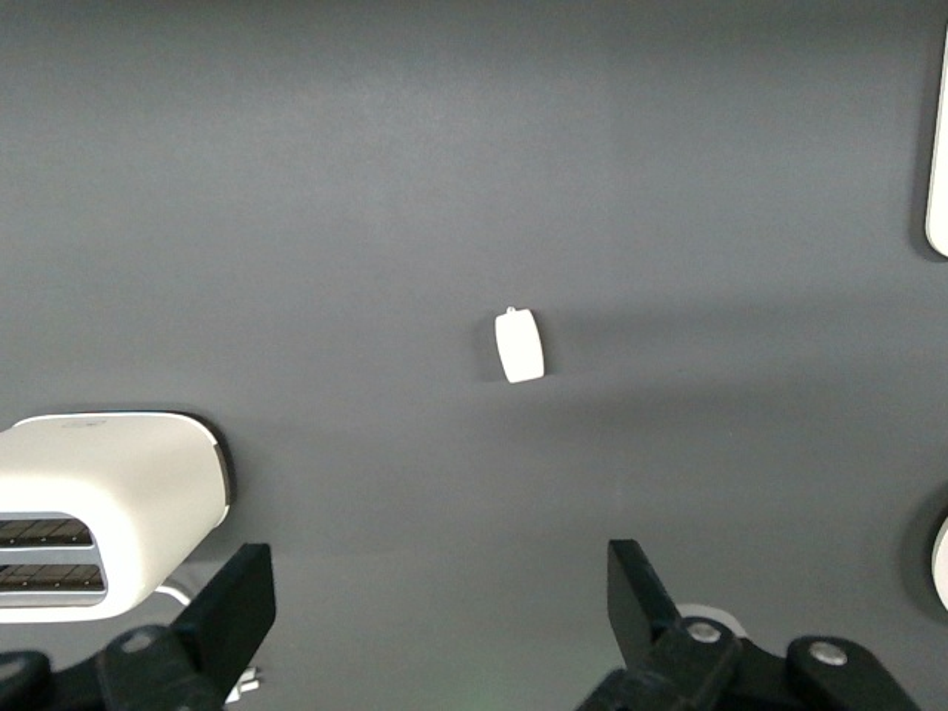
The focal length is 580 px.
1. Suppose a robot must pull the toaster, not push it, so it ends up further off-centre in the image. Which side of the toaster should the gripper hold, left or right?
left
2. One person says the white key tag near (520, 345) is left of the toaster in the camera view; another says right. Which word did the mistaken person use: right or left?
left
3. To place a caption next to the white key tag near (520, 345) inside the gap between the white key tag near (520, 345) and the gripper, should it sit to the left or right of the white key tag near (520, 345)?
left
